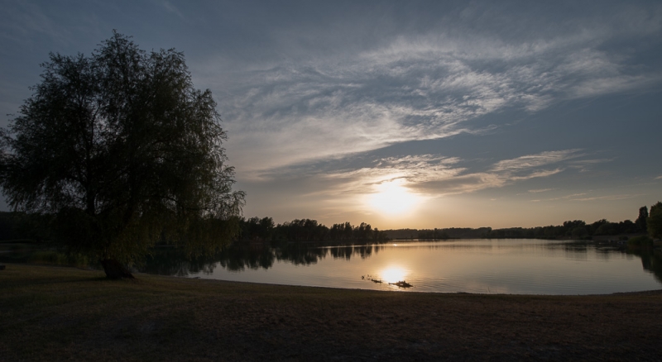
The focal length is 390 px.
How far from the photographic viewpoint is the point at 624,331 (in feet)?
30.1

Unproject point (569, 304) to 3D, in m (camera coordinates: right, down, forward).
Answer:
(7.91, 4.10, 13.02)

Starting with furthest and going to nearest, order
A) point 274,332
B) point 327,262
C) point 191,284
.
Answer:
1. point 327,262
2. point 191,284
3. point 274,332

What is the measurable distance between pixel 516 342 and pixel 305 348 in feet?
14.9

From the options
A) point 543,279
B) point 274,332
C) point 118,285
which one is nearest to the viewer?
point 274,332

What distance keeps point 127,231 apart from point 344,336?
1237 centimetres

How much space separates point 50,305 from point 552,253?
237ft

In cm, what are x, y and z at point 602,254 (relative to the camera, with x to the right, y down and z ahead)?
(4274, 1168, 6197)

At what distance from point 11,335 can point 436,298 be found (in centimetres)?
1224

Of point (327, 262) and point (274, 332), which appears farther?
point (327, 262)

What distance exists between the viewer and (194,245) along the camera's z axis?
59.9 feet

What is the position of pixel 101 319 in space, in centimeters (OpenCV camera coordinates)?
(-612, 369, 1047)

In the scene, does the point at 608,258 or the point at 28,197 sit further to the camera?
the point at 608,258

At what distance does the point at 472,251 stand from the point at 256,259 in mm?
44475

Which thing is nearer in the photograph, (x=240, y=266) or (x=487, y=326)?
(x=487, y=326)

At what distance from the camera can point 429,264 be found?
166 ft

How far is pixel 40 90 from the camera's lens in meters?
16.7

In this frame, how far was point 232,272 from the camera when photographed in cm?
3931

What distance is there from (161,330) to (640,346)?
10.7 meters

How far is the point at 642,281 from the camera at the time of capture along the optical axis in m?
30.8

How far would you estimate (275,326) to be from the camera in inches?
381

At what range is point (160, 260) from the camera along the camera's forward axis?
175ft

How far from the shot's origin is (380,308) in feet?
37.3
